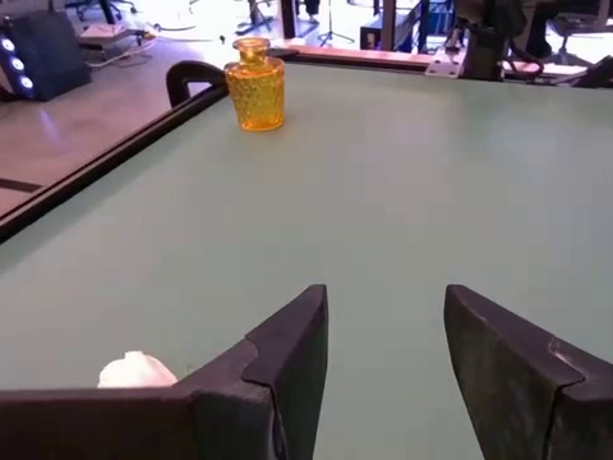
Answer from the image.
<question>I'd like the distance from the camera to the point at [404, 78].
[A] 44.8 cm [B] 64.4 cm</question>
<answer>B</answer>
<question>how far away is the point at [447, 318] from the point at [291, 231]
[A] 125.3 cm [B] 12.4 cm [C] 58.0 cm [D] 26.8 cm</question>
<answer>D</answer>
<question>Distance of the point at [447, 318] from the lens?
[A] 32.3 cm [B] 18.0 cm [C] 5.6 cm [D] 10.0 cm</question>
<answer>D</answer>
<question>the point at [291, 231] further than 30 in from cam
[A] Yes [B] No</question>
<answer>B</answer>
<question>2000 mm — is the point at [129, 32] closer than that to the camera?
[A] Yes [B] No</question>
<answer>B</answer>
